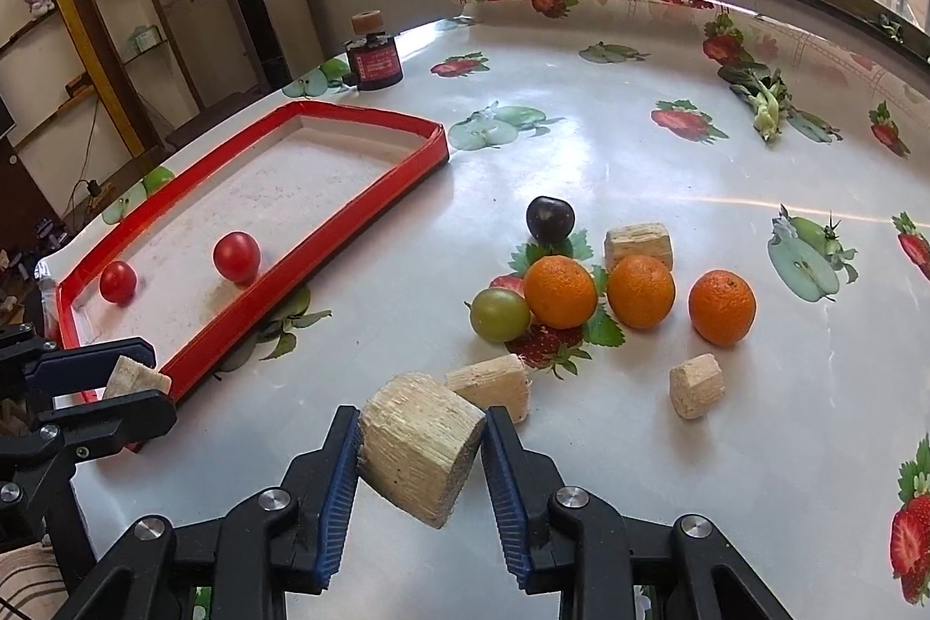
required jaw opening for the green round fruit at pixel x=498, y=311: 2.8 cm
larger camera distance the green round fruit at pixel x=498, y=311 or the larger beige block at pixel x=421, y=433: the green round fruit
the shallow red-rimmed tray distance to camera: 33.5 cm
